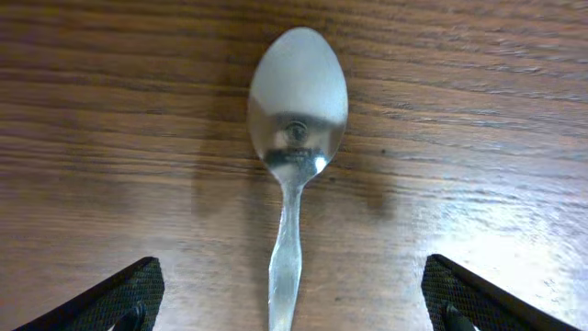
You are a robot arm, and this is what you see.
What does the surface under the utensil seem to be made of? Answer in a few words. Dark brown wood
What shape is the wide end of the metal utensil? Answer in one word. Oval
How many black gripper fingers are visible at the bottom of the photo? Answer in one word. Two
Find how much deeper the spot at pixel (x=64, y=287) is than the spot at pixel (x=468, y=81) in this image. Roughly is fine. About 4 cm further away.
